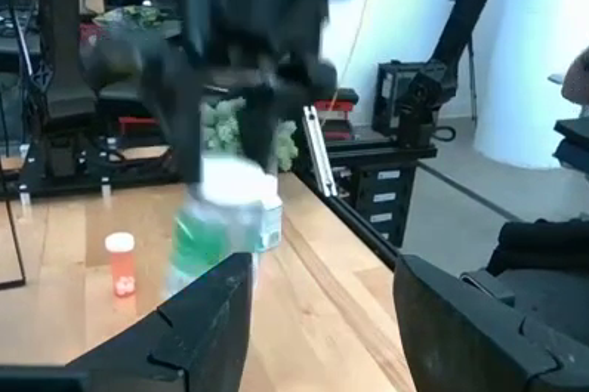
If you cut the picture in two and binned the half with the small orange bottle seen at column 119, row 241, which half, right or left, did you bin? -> left
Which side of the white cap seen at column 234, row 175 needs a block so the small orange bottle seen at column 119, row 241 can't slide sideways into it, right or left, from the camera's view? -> left
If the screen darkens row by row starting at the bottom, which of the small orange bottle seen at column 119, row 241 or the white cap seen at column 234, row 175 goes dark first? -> the small orange bottle
